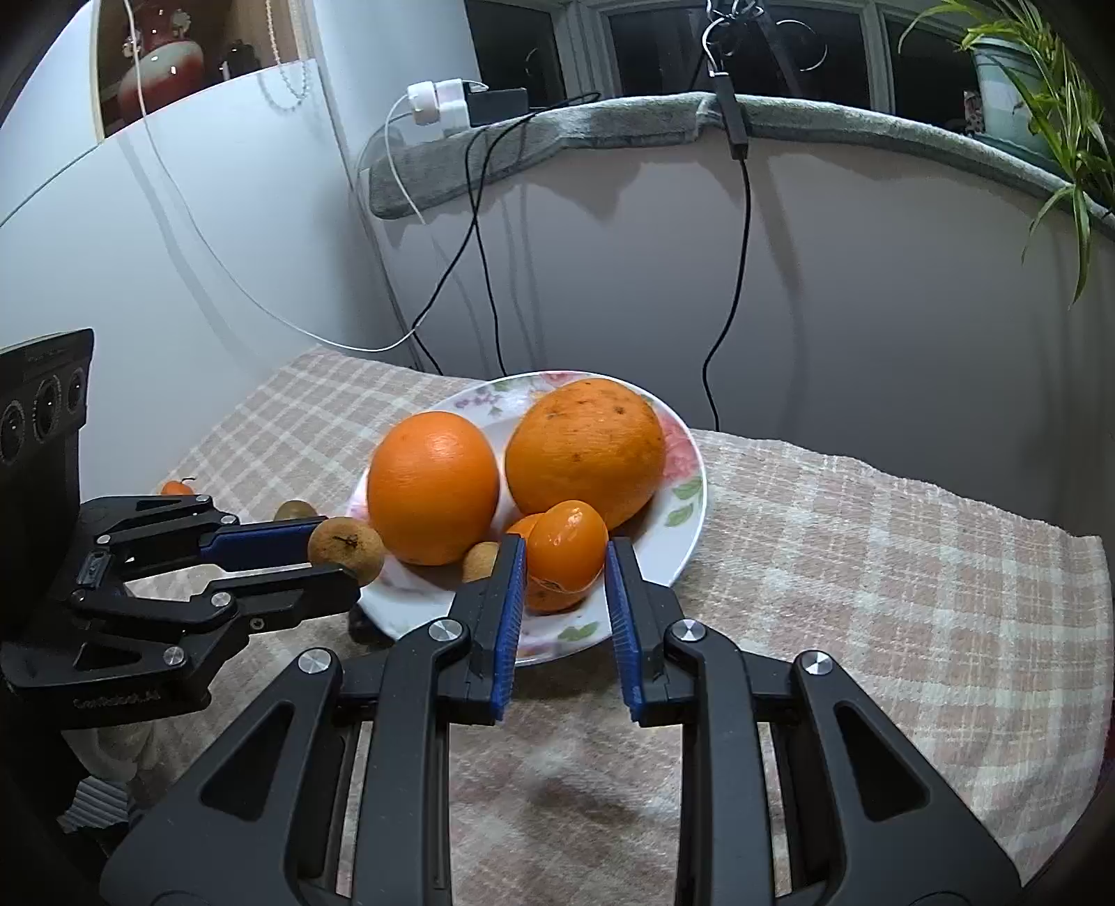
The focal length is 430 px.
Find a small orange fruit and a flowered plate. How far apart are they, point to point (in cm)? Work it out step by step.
Small orange fruit: pixel (566, 546), depth ≈ 11.7 cm
Flowered plate: pixel (404, 599), depth ≈ 17.0 cm
Gap in the image plane ≈ 8.0 cm
Depth gap = 17.0 − 11.7 = 5.3 cm
Distance = √(gap in the image plane² + depth gap²) = √(8.0² + 5.3²) = 9.6 cm
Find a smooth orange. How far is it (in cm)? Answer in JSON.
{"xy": [431, 473], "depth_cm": 17.1}
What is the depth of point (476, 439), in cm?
19.2
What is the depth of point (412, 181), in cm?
40.8
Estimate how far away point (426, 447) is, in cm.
17.7
